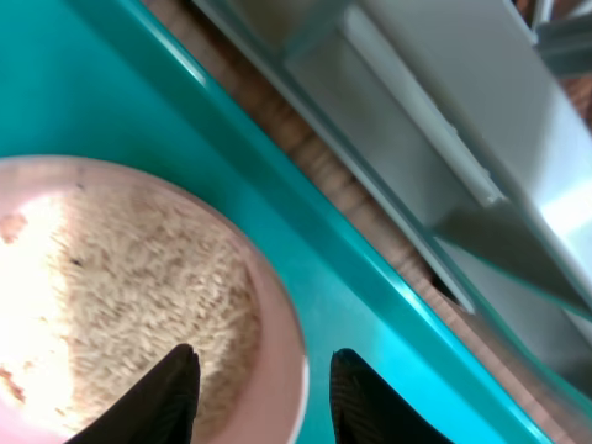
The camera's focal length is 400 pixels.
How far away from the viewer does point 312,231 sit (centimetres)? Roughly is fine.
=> Approximately 14 cm.
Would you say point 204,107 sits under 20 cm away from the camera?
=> Yes.
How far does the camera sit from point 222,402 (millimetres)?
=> Approximately 138 mm.
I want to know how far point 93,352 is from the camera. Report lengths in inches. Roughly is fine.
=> Approximately 5 in.
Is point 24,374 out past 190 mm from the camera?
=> No.
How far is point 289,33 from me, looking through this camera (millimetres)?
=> Approximately 77 mm.
